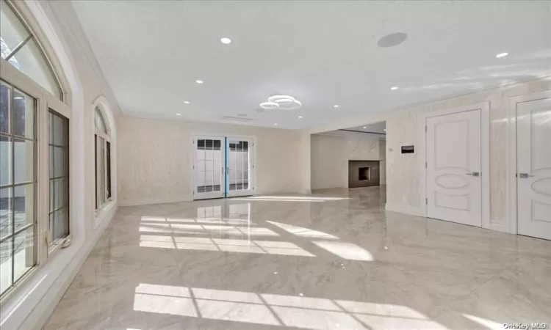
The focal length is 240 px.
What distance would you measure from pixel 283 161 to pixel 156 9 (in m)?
7.68

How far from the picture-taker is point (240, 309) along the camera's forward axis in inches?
76.6

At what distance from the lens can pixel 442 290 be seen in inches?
87.7

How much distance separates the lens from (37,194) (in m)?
2.11

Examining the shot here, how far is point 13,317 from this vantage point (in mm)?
1490

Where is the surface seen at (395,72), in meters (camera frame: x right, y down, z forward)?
(1.80, -1.39, 3.59)

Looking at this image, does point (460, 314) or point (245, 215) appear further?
point (245, 215)

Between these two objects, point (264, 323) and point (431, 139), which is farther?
point (431, 139)

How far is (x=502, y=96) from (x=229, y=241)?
5245 millimetres

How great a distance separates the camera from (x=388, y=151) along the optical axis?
6.09 metres

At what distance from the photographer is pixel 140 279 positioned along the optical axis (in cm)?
245

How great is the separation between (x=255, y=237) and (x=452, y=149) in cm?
428

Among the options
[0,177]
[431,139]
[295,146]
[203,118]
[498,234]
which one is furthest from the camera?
[295,146]

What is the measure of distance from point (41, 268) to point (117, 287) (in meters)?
0.64

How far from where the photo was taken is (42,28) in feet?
6.98

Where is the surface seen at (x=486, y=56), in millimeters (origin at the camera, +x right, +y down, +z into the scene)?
(2688, -1389, 3059)

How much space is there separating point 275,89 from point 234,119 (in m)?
3.24

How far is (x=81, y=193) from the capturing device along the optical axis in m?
2.93

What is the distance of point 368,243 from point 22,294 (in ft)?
12.0

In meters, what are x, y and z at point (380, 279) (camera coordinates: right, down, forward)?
(1.07, 1.16, 2.43)

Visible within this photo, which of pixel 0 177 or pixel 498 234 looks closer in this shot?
pixel 0 177

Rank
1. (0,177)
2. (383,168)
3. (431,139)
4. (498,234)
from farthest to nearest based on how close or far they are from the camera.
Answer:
1. (383,168)
2. (431,139)
3. (498,234)
4. (0,177)

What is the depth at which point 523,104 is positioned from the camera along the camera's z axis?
3.94 meters
